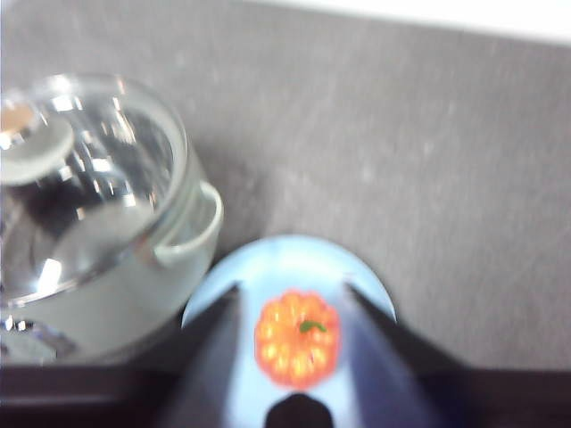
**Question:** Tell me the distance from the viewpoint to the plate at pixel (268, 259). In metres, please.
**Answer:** It's 0.422 metres away.

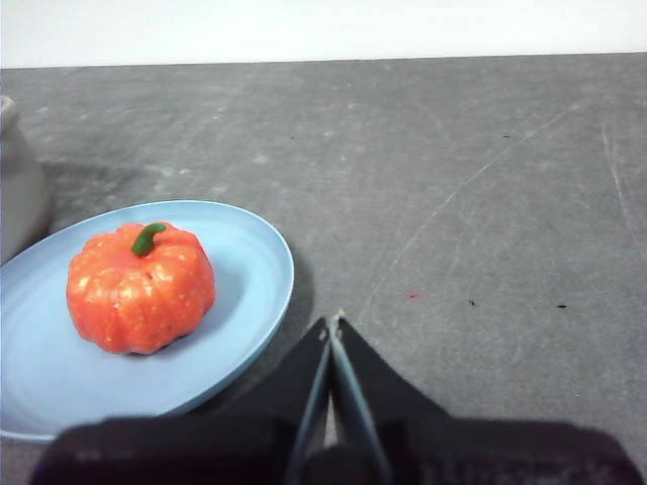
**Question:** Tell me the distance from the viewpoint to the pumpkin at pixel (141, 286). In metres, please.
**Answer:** It's 0.237 metres away.

